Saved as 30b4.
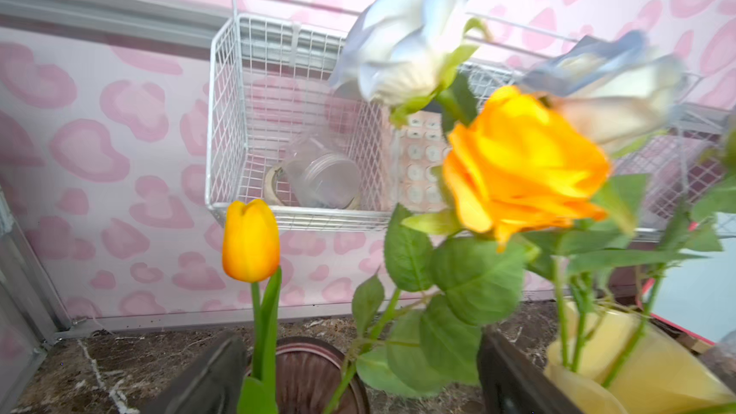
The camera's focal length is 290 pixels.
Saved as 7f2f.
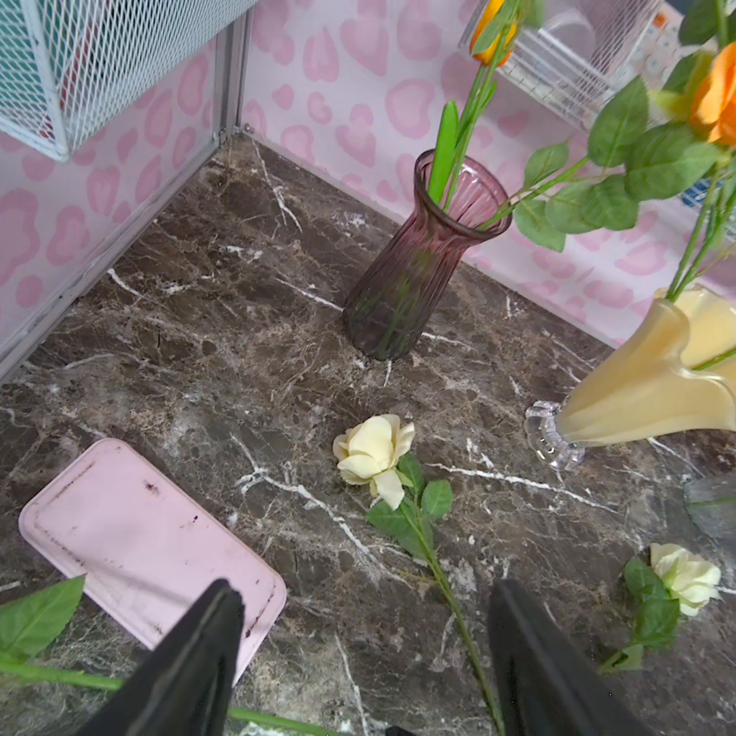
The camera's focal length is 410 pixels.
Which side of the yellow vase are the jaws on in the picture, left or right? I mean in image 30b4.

Left

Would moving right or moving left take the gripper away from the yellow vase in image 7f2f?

Left

